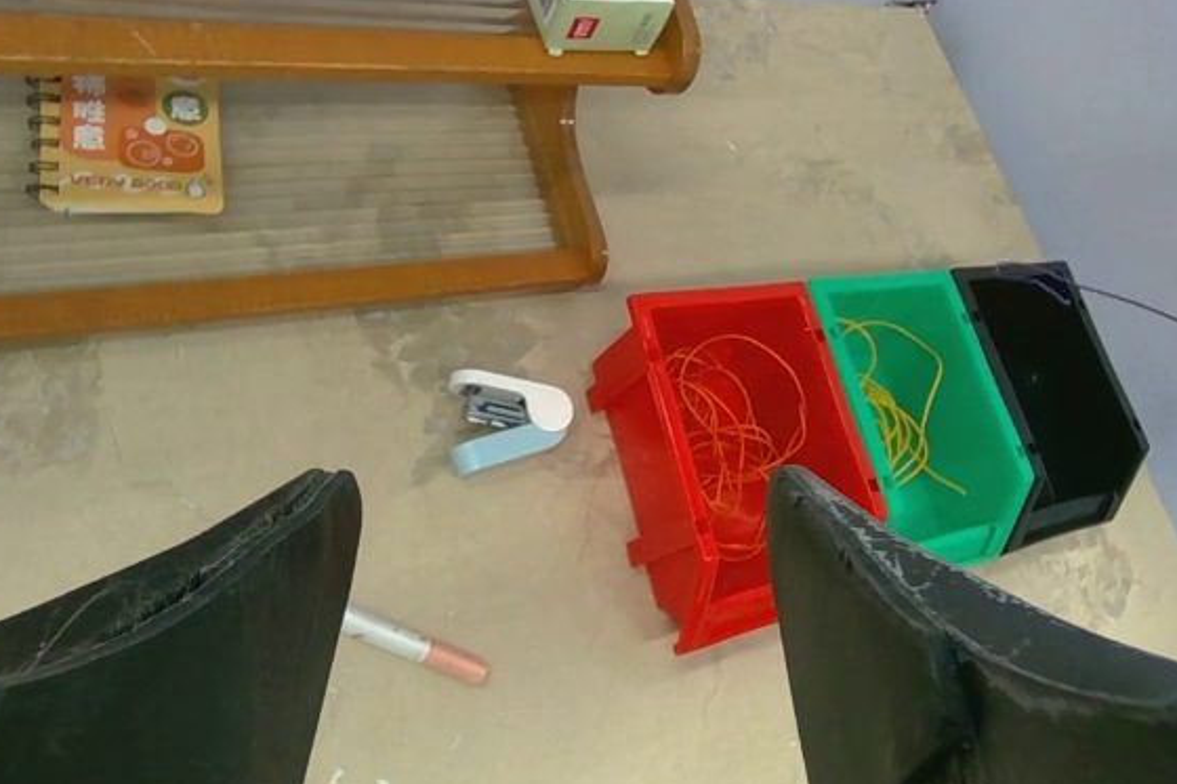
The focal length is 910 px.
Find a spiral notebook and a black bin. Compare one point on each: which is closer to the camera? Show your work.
Spiral notebook: pixel (125, 131), depth ≈ 44.4 cm
Black bin: pixel (1079, 425), depth ≈ 61.3 cm
Depths: 44.4 < 61.3
Closer: spiral notebook
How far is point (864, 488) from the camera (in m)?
0.49
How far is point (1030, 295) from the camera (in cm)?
62.4
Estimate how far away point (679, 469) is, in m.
0.44
